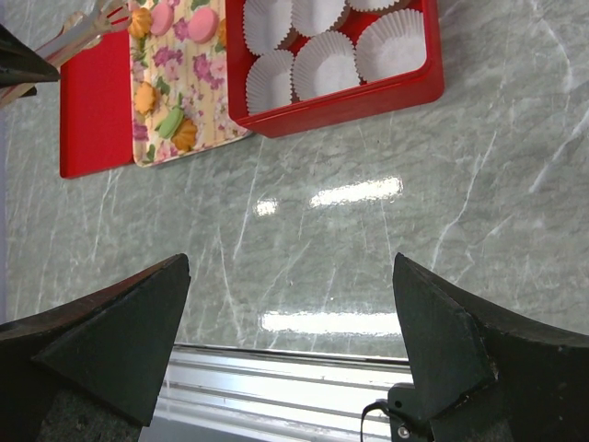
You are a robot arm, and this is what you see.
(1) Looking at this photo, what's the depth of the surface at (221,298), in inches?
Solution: Roughly 17.4 in.
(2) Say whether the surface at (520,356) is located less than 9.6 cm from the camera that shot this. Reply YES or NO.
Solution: YES
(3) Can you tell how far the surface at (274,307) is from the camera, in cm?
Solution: 40.4 cm, roughly.
